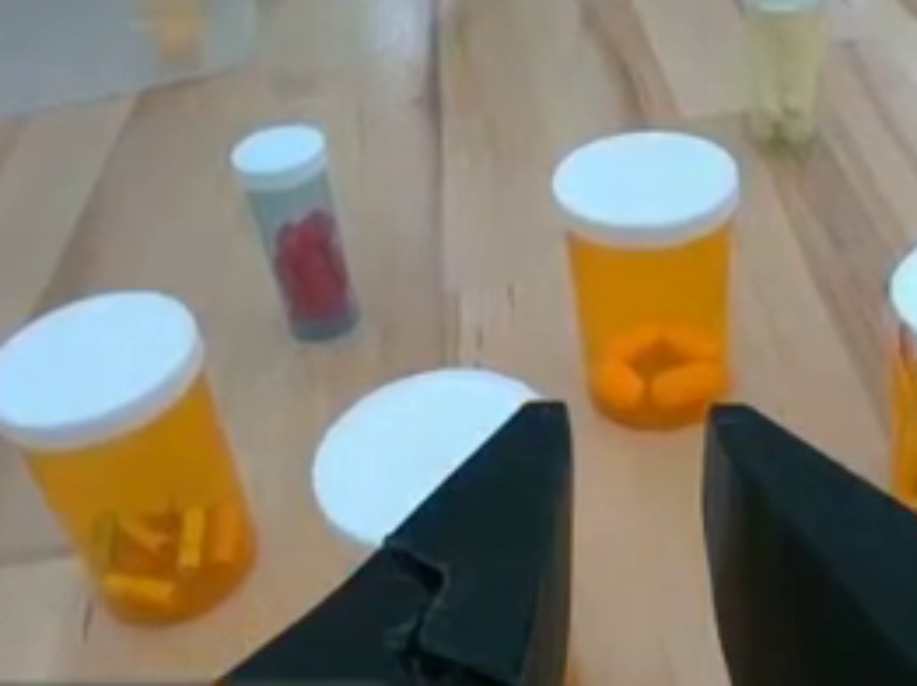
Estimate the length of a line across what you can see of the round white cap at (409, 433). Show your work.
Real size ≈ 3.9 cm
Edge pixels: (327, 511), (478, 370)
Size in the image = sqrt((478 - 327)^2 + (511 - 370)^2) = 207 px
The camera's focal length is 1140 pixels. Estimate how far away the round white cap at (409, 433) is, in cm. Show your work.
Depth = focal length * real size / size in the image = 1140 * 3.9 / 207 = 21.5 cm
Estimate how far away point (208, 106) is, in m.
0.503
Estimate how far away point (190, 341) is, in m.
0.242
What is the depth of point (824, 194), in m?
0.388
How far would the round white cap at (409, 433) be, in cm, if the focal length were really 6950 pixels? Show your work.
Depth = focal length * real size / size in the image = 6950 * 3.9 / 207 = 130.9 cm
